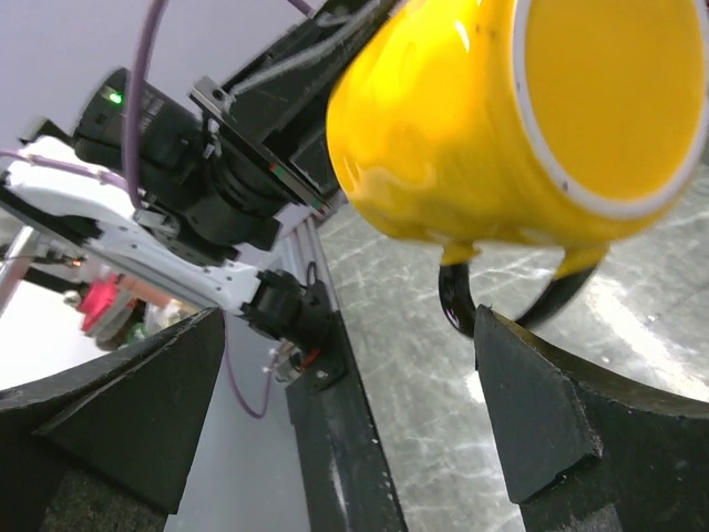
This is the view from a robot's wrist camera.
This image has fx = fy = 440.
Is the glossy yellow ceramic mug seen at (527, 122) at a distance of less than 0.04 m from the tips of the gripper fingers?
no

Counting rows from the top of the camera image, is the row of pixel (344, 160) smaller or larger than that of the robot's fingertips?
smaller

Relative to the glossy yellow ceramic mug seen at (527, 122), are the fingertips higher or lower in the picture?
lower

